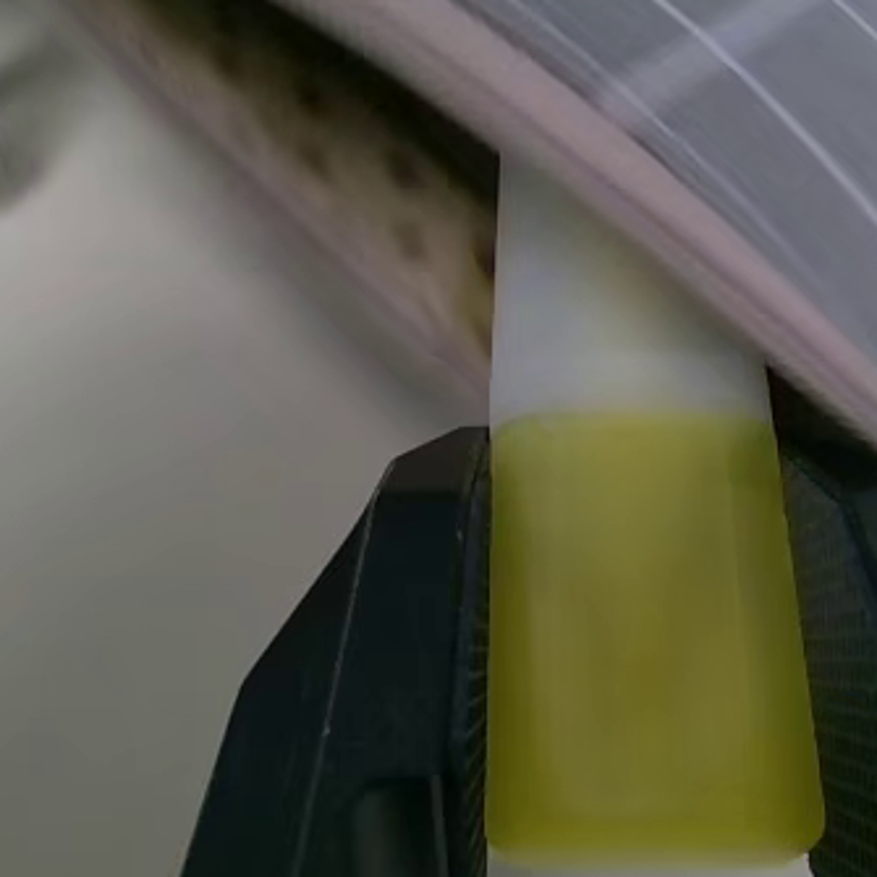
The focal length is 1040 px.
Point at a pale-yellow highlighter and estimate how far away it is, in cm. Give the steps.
Pixel: (642, 658)
Opposite edges: (493, 515), (786, 515)
Apparent size = 786 - 493 = 293 px
Physical size ~ 2.4 cm
Distance = focal length * physical size / apparent size = 1040 * 2.4 / 293 = 8.5 cm
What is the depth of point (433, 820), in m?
0.060
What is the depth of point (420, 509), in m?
0.079
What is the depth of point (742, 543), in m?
0.082
